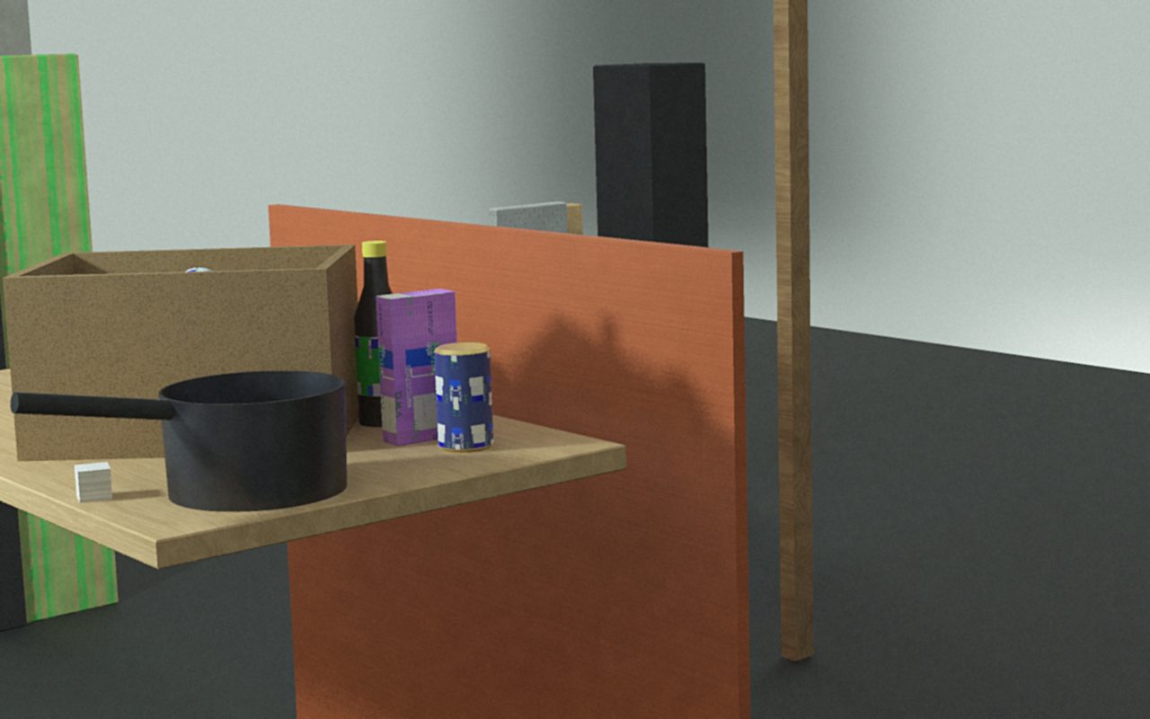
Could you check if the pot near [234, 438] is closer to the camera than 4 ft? No.
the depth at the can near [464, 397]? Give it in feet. I'd say 7.3 ft.
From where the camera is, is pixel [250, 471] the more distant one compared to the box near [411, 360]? No.
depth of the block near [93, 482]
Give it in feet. I'd estimate 6.8 ft.
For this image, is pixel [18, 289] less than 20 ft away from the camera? Yes.
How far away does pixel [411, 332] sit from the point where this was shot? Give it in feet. Depth: 7.5 ft.
